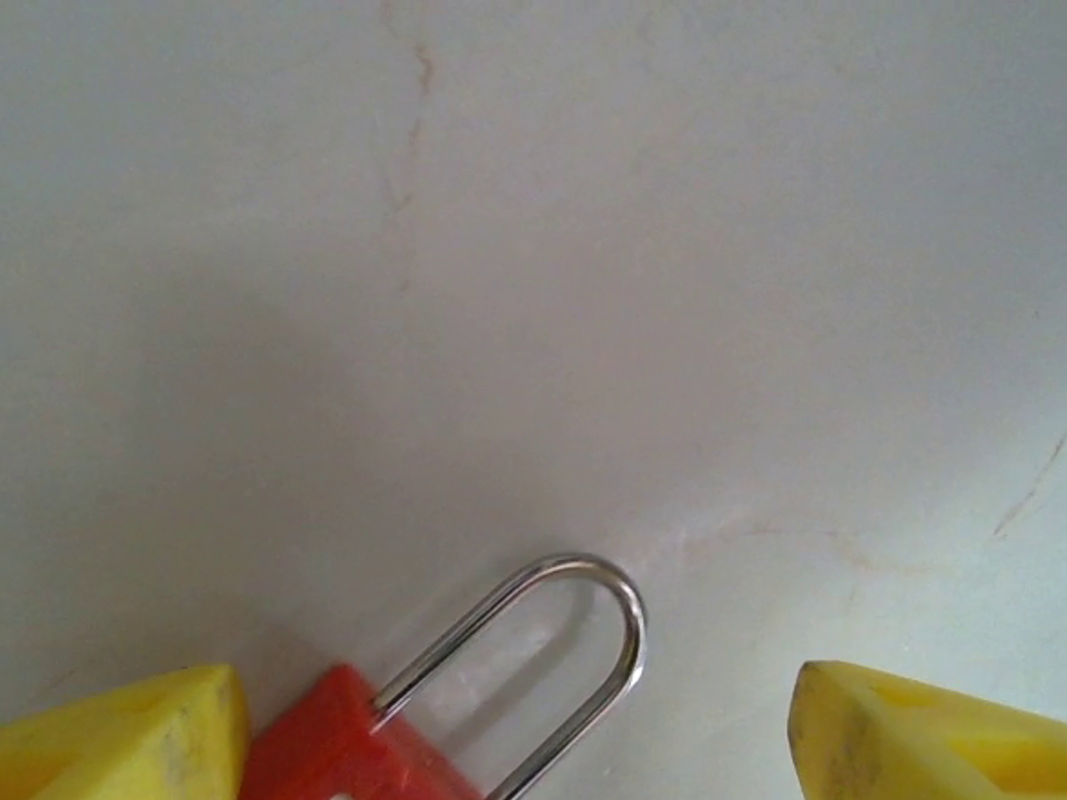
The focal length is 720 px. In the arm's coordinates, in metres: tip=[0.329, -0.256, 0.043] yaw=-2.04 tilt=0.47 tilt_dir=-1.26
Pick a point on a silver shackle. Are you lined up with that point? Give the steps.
Silver shackle: pixel (551, 648)
Going straight down, the gripper lands at: (466, 633)
Offset right in the image ≈ 0.016 m
Offset up in the image ≈ -0.005 m
Image right, in the arm's axes = (cos(yaw), sin(yaw)) = (cos(-2.04), sin(-2.04)) = (-0.452, -0.892)
Image up, in the arm's axes = (-sin(yaw), cos(yaw)) = (0.892, -0.452)
Move = offset right * image right + offset up * image up = 0.016 * (-0.452, -0.892) + (-0.005) * (0.892, -0.452) = (-0.012, -0.012) m
Target = tip + move = (0.329, -0.256) + (-0.012, -0.012) = (0.317, -0.268) m
Length of the move = sqrt((-0.012)^2 + (-0.012)^2) = 0.017 m
Lined up (within 0.02 m)? 0.017 < 0.02, so yes
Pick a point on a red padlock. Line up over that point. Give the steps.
Red padlock: pixel (331, 793)
Going straight down, the gripper lands at: (466, 633)
Offset right in the image ≈ -0.023 m
Offset up in the image ≈ -0.012 m
Image right, in the arm's axes = (cos(yaw), sin(yaw)) = (cos(-2.04), sin(-2.04)) = (-0.452, -0.892)
Image up, in the arm's axes = (-sin(yaw), cos(yaw)) = (0.892, -0.452)
Move = offset right * image right + offset up * image up = -0.023 * (-0.452, -0.892) + (-0.012) * (0.892, -0.452) = (0.000, 0.026) m
Target = tip + move = (0.329, -0.256) + (0.000, 0.026) = (0.329, -0.230) m
Length of the move = sqrt(0.000^2 + 0.026^2) = 0.026 m
Lined up to begin with (within 0.02 m)? 0.026 >= 0.02, so no
